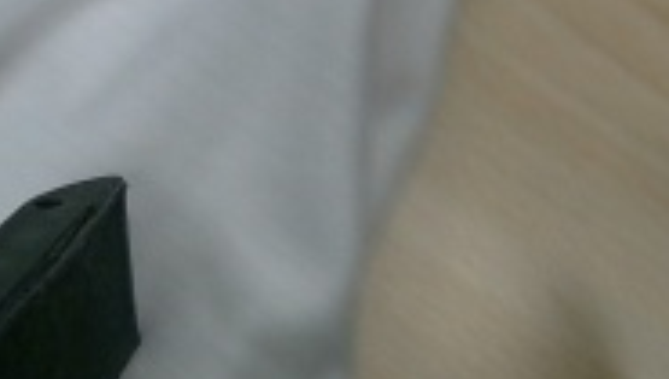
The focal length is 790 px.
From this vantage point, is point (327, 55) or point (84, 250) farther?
point (327, 55)

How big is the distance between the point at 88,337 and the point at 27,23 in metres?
0.070

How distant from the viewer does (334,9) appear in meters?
0.135

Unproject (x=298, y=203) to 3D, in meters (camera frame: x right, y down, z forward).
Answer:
(-0.006, 0.002, 0.124)

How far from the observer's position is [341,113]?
0.129 metres

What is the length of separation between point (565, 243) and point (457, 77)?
33mm

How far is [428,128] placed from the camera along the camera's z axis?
0.424 feet

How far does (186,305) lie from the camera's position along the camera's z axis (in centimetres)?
11.9

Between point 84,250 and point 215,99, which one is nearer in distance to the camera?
point 84,250

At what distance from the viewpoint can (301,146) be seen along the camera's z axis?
127 millimetres

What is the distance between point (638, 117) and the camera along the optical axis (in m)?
0.133

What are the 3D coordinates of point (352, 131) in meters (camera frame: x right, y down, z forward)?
(0.003, -0.009, 0.128)

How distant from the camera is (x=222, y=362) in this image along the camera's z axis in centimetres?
11.7

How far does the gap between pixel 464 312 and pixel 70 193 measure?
0.061m

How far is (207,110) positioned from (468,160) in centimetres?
4.3

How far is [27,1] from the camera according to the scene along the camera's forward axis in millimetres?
132

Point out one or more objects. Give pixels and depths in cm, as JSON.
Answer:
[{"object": "white cloth", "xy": [30, 45], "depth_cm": 13.0}]
